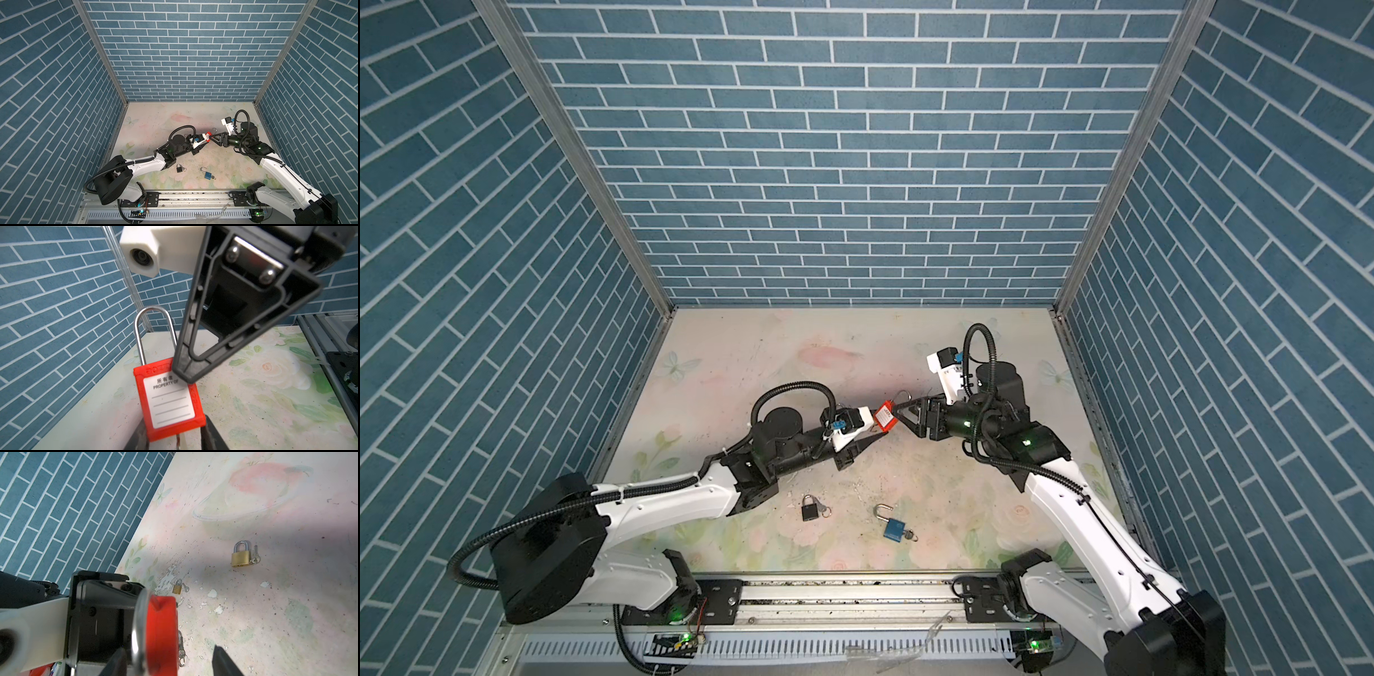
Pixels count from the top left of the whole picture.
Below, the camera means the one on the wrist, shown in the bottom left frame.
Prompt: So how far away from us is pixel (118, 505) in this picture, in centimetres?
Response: 72 centimetres

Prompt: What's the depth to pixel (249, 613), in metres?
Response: 0.31 metres

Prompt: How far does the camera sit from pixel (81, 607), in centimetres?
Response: 14 centimetres

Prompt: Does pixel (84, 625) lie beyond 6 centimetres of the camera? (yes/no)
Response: yes

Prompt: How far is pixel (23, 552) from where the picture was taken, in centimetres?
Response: 55 centimetres

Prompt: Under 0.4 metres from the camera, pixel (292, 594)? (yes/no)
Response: yes

